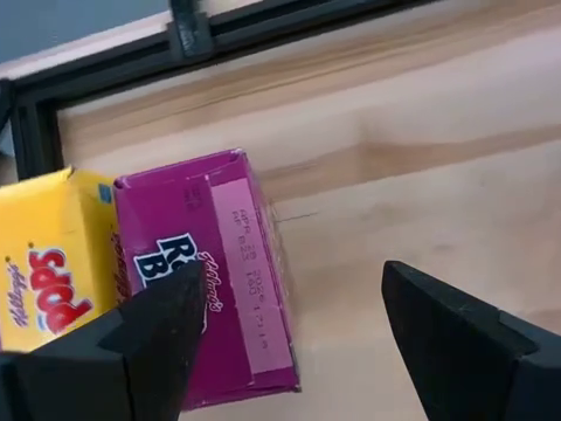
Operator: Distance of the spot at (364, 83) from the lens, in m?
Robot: 0.226 meters
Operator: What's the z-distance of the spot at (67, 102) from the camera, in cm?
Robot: 24.7 centimeters
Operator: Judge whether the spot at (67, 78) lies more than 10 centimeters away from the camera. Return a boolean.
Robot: True
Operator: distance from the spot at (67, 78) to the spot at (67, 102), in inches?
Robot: 0.6 inches
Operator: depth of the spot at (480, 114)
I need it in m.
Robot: 0.216 meters
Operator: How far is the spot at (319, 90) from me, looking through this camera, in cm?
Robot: 22.9 centimeters
